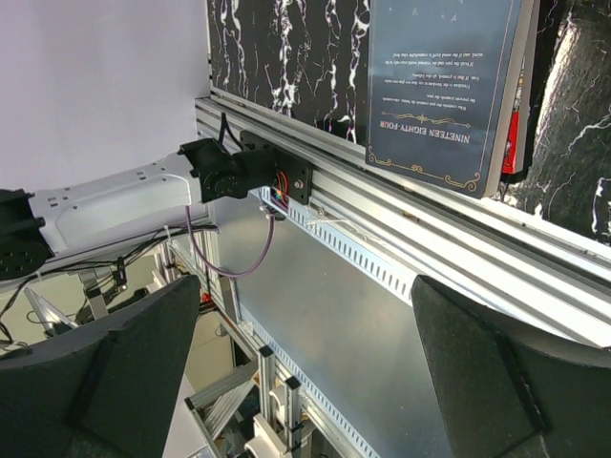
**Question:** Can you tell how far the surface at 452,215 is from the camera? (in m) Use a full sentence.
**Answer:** In this image, the depth of the surface at 452,215 is roughly 0.392 m.

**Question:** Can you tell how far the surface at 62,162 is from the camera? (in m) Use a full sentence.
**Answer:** In this image, the depth of the surface at 62,162 is roughly 0.699 m.

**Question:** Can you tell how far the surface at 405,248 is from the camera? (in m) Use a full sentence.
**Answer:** In this image, the depth of the surface at 405,248 is roughly 0.452 m.

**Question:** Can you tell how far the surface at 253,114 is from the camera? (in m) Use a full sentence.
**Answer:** In this image, the depth of the surface at 253,114 is roughly 0.647 m.

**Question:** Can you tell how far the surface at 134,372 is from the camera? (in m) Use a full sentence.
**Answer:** In this image, the depth of the surface at 134,372 is roughly 0.094 m.

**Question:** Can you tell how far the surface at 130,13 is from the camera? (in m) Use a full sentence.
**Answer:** In this image, the depth of the surface at 130,13 is roughly 0.657 m.

